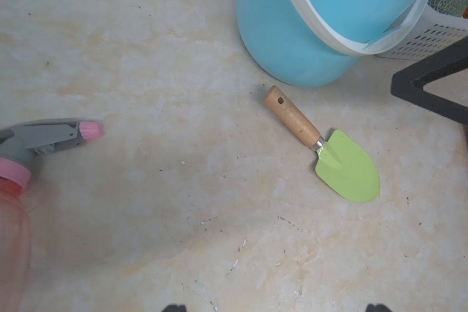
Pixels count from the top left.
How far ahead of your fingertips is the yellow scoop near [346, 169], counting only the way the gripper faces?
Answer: 20.9cm
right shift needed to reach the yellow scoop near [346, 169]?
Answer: Yes
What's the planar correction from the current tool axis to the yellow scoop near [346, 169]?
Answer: Right by 9.9cm, down by 3.8cm
